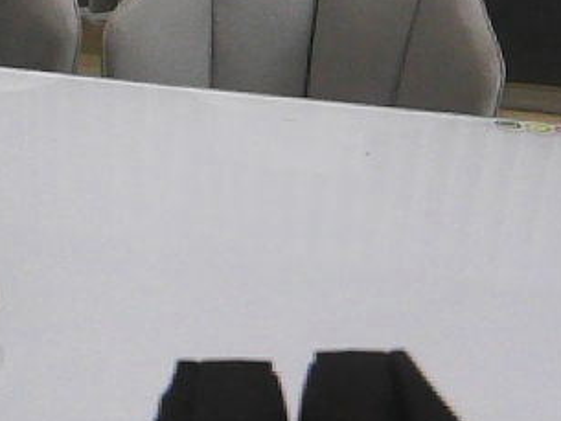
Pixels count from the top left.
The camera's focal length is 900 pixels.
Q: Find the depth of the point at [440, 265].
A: Its depth is about 589 millimeters.
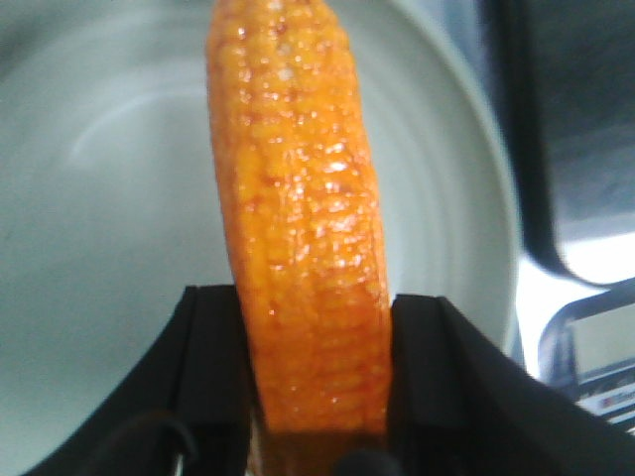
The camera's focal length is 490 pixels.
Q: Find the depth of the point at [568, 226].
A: Its depth is about 151 millimeters.
